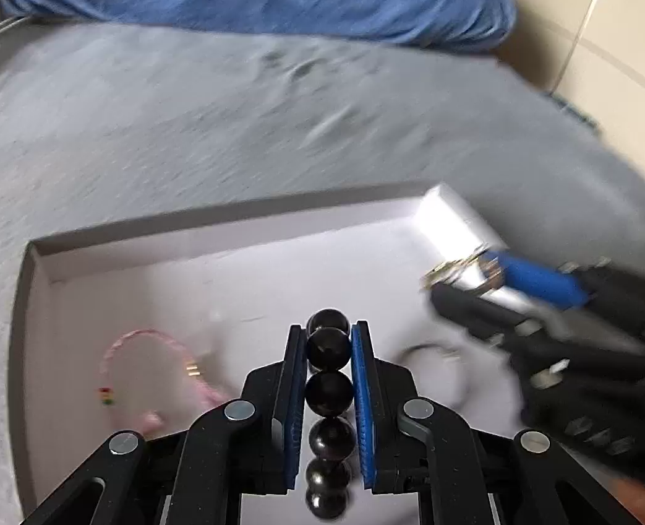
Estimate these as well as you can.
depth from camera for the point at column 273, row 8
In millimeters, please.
680
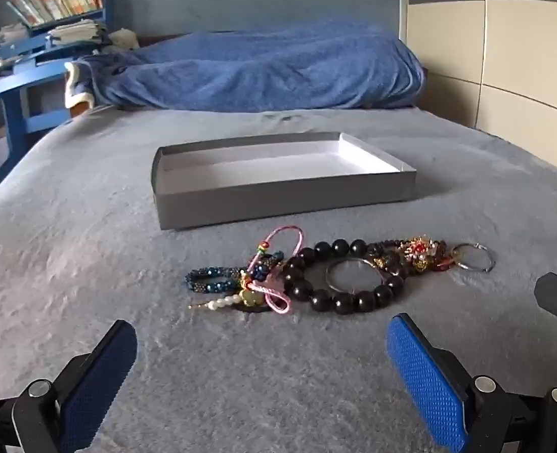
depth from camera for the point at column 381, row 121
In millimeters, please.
832
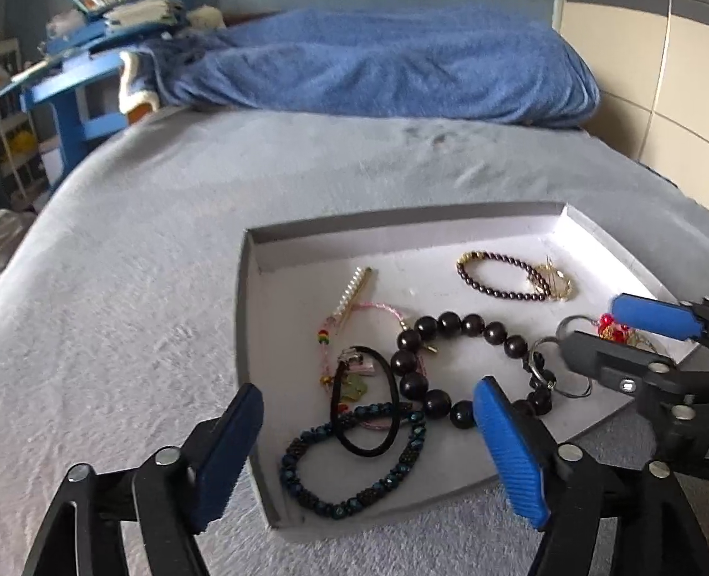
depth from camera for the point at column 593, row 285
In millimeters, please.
240
